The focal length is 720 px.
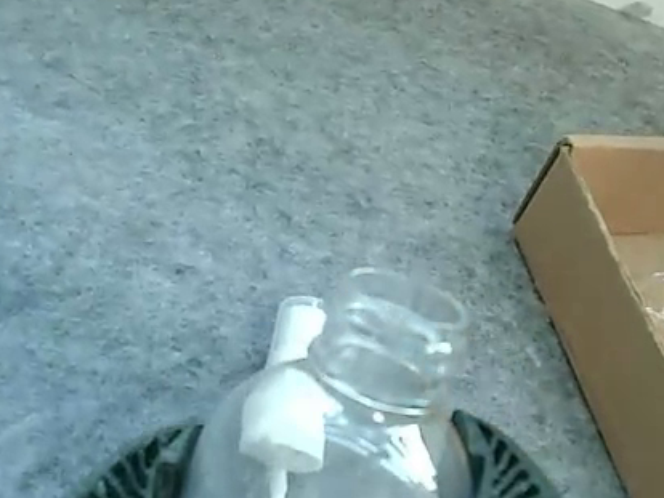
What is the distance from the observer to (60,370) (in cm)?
18.8

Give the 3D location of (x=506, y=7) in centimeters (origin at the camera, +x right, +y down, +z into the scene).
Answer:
(8.4, -11.7, 36.8)

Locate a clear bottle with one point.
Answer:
(392,337)

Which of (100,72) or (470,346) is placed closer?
(470,346)

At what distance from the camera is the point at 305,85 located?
29.5cm

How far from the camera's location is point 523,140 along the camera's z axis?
0.30 m

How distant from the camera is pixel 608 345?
0.674ft

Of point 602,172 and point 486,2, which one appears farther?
point 486,2

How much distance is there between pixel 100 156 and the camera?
245mm

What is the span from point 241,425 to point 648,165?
0.19m

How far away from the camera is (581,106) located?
1.064 ft

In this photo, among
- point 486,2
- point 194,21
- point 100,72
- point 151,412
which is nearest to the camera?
point 151,412

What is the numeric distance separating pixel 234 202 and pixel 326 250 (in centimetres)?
3.5

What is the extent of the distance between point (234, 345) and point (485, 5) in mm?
239

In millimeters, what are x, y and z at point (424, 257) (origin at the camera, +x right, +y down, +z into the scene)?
(31, 3, 244)

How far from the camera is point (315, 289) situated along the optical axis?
22.5cm

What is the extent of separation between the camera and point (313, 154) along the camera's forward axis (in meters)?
0.27

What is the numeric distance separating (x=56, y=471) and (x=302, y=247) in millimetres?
103
